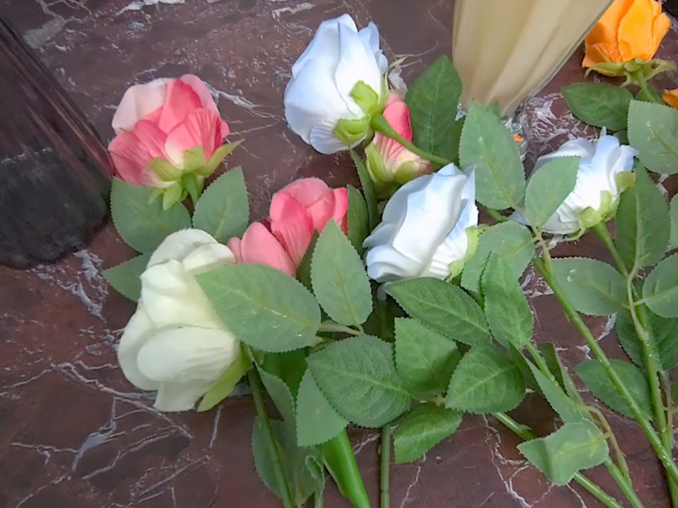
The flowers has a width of 0.055 metres.
